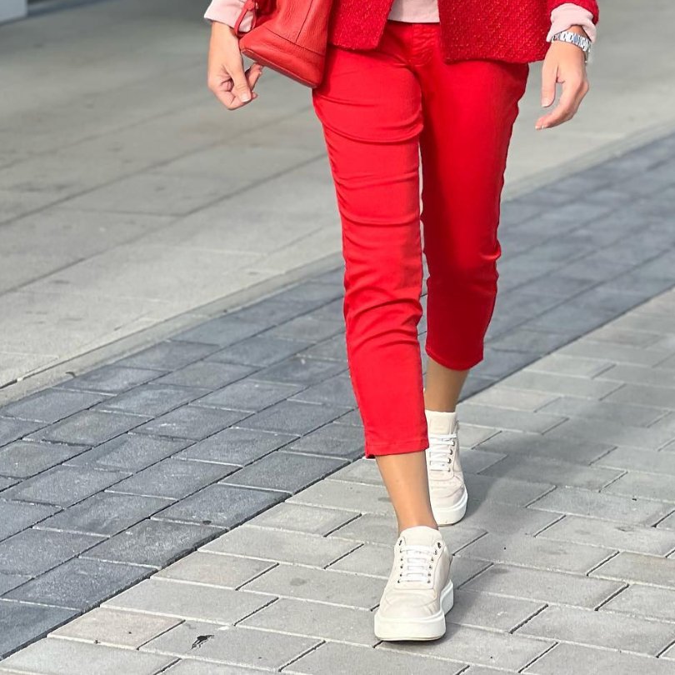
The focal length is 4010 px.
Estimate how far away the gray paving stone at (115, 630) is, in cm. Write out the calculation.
Endpoints: (50, 637), (180, 618)
Actual size ≈ 22.5 cm
Size in pixels = √((180 - 50)² + (637 - 618)²) = 131 px
Distance from the camera = focal length · actual size / size in pixels = 4010 · 22.5 / 131 = 688.7 cm
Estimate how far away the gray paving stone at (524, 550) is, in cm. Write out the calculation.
Endpoints: (453, 544), (613, 554)
Actual size ≈ 30.1 cm
Size in pixels = √((613 - 453)² + (554 - 544)²) = 160 px
Distance from the camera = focal length · actual size / size in pixels = 4010 · 30.1 / 160 = 754.4 cm
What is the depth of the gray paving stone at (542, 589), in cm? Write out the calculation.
Endpoints: (466, 577), (617, 595)
Actual size ≈ 27.6 cm
Size in pixels = √((617 - 466)² + (595 - 577)²) = 152 px
Distance from the camera = focal length · actual size / size in pixels = 4010 · 27.6 / 152 = 728.1 cm
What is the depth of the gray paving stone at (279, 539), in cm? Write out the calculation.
Endpoints: (199, 552), (359, 541)
Actual size ≈ 30.3 cm
Size in pixels = √((359 - 199)² + (552 - 541)²) = 160 px
Distance from the camera = focal length · actual size / size in pixels = 4010 · 30.3 / 160 = 759.4 cm
